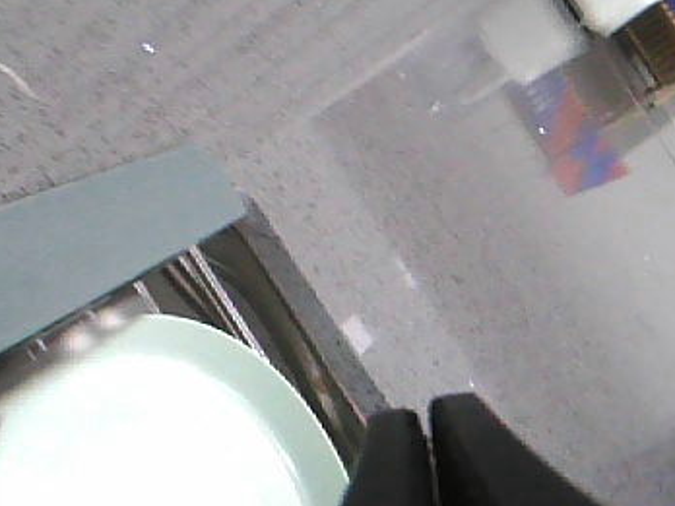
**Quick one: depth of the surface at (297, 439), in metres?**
Estimated at 0.385m.

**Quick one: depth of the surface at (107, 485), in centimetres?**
Roughly 31.8cm from the viewpoint.

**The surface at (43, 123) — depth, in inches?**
Close to 12.4in.

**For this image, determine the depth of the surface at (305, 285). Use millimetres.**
Depth: 414mm.

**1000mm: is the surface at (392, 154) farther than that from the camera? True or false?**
False.

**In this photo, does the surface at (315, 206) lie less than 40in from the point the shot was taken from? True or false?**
True.

